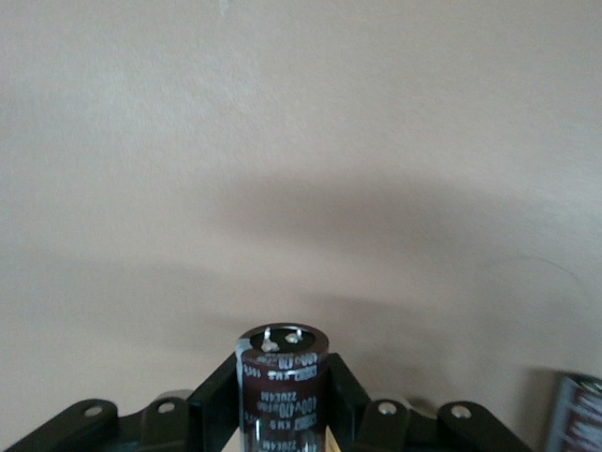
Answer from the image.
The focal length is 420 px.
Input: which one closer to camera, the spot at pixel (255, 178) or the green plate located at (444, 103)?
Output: no green plate in view
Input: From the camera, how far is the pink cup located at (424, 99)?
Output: no pink cup in this image
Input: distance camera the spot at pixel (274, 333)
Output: 14.3 centimetres
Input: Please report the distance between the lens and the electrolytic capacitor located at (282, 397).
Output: 12.2 centimetres
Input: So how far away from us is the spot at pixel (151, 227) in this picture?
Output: 21.5 centimetres
